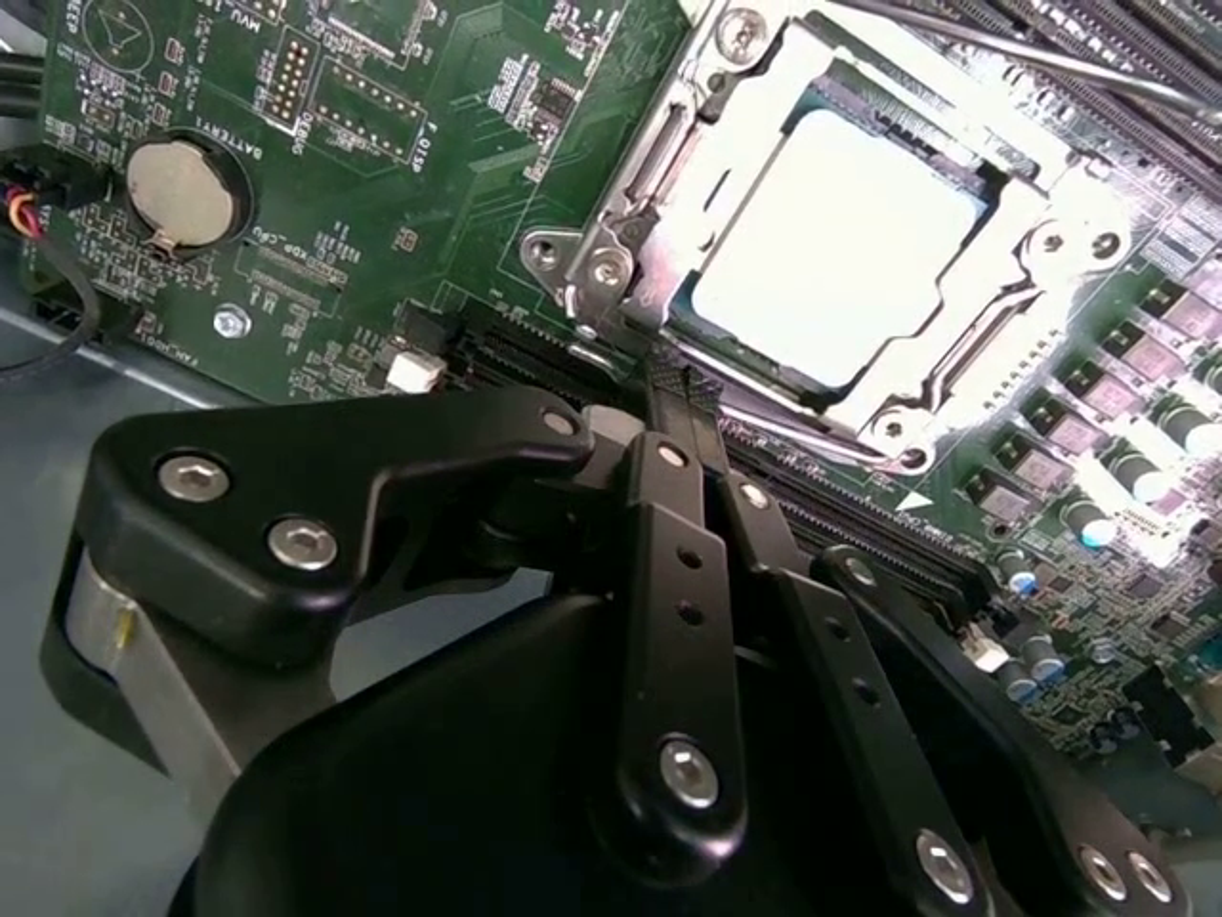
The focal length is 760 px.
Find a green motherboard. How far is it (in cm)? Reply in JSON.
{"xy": [380, 115], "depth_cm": 14.0}
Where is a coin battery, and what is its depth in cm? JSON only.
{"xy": [186, 191], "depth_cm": 14.2}
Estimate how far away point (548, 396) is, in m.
0.118
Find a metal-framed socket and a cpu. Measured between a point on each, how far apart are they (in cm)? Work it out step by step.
Metal-framed socket: at (629, 213), depth ≈ 14.1 cm
Cpu: at (860, 241), depth ≈ 14.0 cm
Gap across the image ≈ 4.3 cm
Depth gap = 14.1 - 14.0 = 0.1 cm
Distance = sqrt(gap across the image^2 + depth gap^2) = sqrt(4.3^2 + 0.1^2) = 4.3 cm
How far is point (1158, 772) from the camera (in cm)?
20.2
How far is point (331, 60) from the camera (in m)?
0.135
